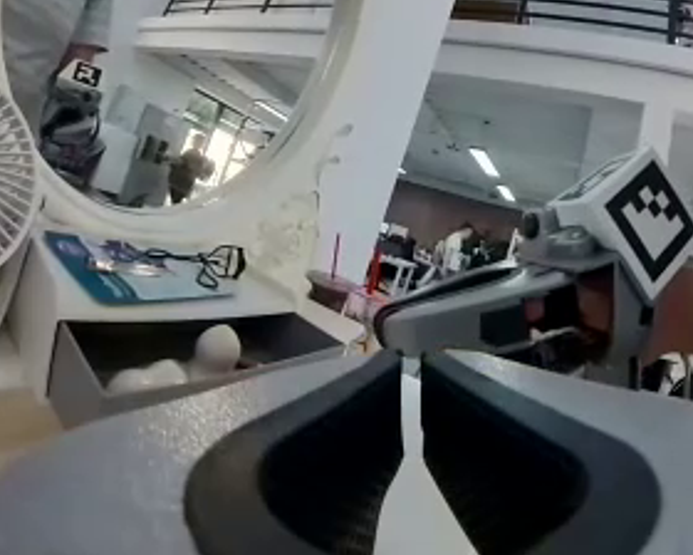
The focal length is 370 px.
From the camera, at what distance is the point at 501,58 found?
7.850 ft

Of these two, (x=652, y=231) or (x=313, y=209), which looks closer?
(x=652, y=231)

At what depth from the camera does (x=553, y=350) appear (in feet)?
0.63

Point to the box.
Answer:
[107, 385]

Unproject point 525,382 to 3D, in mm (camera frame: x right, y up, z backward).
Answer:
(42, -28, -87)

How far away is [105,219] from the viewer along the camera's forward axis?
352mm

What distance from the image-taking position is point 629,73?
188.9cm

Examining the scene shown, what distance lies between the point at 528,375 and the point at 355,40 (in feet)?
1.95

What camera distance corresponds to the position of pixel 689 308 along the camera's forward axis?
181 millimetres

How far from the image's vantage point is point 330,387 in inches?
3.69

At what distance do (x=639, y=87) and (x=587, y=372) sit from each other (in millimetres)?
2856

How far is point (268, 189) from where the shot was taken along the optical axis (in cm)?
53.5

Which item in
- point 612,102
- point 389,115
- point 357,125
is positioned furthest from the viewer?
point 612,102

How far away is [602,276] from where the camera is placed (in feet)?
0.56

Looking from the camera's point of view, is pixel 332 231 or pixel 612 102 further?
pixel 612 102

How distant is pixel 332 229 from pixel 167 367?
49.6 centimetres

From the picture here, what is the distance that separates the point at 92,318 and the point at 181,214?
24.6 centimetres

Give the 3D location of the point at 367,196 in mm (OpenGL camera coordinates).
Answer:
(44, 176, -816)
